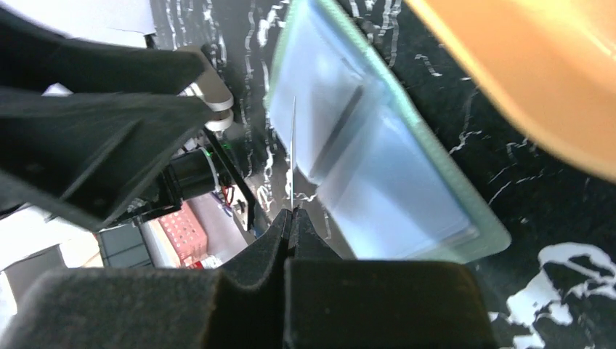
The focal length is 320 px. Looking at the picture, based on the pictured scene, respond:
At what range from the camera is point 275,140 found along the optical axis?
262 millimetres

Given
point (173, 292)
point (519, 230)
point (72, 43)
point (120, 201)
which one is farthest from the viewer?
point (72, 43)

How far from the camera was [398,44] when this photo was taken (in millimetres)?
133

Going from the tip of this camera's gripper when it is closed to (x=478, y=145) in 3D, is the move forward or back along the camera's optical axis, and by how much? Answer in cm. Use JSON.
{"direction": "back", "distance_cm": 3.1}

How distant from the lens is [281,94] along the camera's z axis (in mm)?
208

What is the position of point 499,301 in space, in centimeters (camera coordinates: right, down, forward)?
(8.1, 5.3, 13.3)

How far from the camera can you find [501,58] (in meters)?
0.068

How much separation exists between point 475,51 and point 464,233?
0.267 feet

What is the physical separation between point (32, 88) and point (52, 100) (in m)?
0.073

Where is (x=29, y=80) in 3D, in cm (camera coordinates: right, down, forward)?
(-16.0, -5.6, 17.9)

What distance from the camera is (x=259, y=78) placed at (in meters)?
0.252

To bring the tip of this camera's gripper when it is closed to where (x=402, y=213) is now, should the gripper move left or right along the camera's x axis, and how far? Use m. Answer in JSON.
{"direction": "right", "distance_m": 0.053}

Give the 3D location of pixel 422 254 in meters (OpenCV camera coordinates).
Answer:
(0.054, 0.036, 0.149)

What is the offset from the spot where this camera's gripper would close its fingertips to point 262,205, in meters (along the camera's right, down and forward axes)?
(-0.043, 0.013, 0.198)

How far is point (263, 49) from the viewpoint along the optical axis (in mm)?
232

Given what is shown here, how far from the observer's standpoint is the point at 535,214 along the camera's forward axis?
0.357 ft

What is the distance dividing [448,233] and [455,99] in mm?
55

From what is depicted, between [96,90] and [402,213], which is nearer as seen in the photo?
[402,213]

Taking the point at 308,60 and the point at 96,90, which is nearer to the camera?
the point at 308,60

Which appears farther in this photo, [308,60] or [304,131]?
[304,131]

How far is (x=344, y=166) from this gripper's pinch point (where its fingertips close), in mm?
47

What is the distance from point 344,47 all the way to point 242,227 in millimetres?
346

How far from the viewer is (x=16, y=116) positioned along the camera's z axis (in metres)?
0.123

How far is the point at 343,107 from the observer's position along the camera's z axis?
0.156 meters

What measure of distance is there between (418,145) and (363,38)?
0.056 metres

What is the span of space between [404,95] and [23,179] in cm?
16.7

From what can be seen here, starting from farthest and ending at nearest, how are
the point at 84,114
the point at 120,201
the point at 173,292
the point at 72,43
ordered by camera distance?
the point at 72,43 → the point at 120,201 → the point at 84,114 → the point at 173,292
